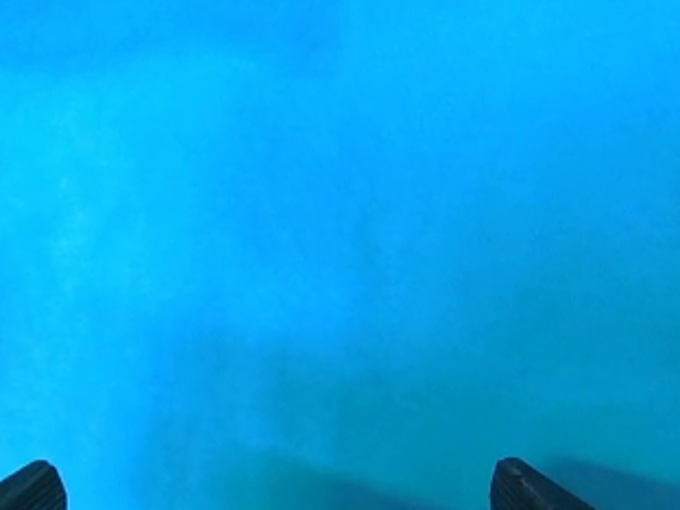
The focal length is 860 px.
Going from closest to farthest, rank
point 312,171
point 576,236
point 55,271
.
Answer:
point 576,236 < point 312,171 < point 55,271

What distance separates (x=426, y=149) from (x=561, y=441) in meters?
0.061

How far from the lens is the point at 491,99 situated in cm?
16.4

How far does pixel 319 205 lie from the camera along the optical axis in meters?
0.180

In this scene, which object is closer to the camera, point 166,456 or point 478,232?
point 478,232

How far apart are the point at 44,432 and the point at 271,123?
91mm

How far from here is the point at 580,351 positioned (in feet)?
0.490

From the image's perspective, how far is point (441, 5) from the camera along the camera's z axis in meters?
0.170

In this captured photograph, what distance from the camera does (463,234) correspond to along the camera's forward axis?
165mm

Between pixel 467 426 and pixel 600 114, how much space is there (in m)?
0.060

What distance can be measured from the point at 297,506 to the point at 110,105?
0.336ft

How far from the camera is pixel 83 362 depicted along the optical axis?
0.199m

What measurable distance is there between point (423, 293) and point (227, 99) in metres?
0.063

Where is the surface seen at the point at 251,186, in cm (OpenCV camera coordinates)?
(-1.9, -1.4, 18.8)

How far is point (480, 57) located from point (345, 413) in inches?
2.85

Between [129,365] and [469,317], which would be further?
[129,365]

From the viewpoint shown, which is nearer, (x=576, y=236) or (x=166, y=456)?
(x=576, y=236)

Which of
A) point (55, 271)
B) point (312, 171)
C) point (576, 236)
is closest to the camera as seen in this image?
point (576, 236)

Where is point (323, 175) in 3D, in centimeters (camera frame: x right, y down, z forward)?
(-0.3, -1.6, 18.1)

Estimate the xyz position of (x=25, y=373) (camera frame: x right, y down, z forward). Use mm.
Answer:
(-77, 29, 205)

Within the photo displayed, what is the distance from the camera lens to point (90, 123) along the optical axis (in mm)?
205

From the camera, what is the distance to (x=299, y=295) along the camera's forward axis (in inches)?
7.05

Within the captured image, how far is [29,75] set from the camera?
0.209 metres
